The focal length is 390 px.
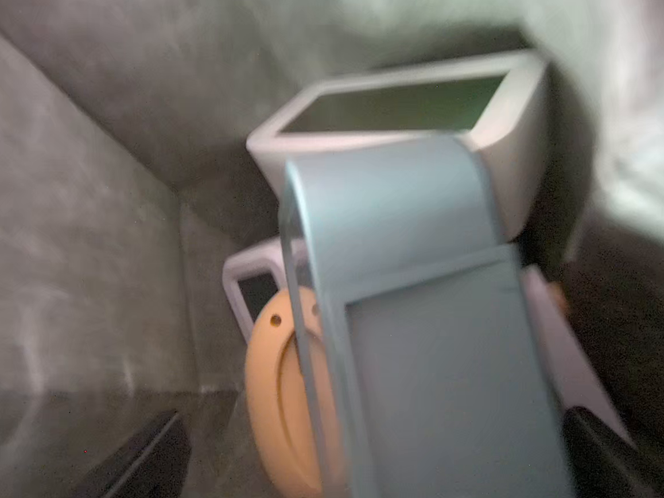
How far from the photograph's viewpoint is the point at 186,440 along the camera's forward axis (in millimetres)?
108

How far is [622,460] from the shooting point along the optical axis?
7.3cm

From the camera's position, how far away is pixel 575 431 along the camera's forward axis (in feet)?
0.284

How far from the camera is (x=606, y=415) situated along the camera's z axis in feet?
0.452

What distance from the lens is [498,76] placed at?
126 mm

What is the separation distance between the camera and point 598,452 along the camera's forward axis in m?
0.078

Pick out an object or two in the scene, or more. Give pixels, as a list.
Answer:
- blurred grey-blue alarm clock (426, 353)
- white clock (516, 145)

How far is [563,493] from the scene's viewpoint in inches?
2.78

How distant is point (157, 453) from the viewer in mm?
93
